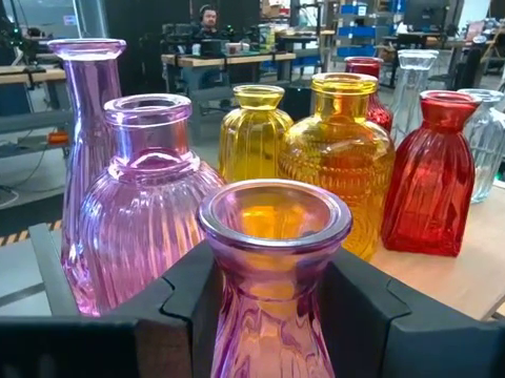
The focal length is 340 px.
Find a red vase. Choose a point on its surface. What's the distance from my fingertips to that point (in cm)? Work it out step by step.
Where the fingertips would meet: pixel (271, 251), depth ≈ 11.0 cm
Red vase: pixel (432, 173), depth ≈ 23.1 cm
Ahead = object depth − fingertip depth = 23.1 − 11.0 = 12.1 cm
Right of the fingertips ≈ 12.1 cm
Down from the fingertips ≈ -3.2 cm
Straight-line distance = √(ahead² + right² + down²) = √(12.1² + 12.1² + (-3.2)²) = 17.4 cm
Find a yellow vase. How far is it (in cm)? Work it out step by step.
Position in the image: (337, 155)
Edges: (281, 150), (390, 172)
Size in the image = √((390 − 281)² + (172 − 150)²) = 111 px
True size ≈ 6.1 cm
Distance from the camera = focal length × true size / size in the image = 340 × 6.1 / 111 = 18.7 cm
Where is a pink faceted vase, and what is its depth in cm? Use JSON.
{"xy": [276, 222], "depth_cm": 10.1}
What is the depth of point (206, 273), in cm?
7.7
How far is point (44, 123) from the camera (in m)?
2.637
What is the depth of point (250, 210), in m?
0.100
